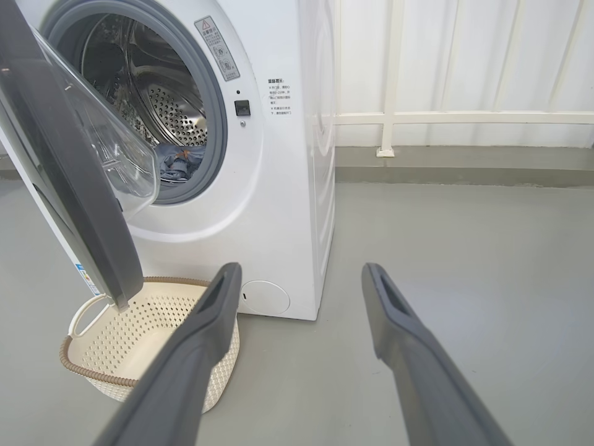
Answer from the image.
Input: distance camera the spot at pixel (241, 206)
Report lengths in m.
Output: 0.498 metres
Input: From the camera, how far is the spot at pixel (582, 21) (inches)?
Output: 32.7 inches
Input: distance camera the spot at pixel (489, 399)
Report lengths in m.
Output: 0.475 metres
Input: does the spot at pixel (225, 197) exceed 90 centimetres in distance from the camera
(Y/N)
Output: N
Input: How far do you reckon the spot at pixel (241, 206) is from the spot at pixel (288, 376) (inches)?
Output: 12.2 inches
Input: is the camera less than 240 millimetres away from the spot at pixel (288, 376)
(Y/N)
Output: N
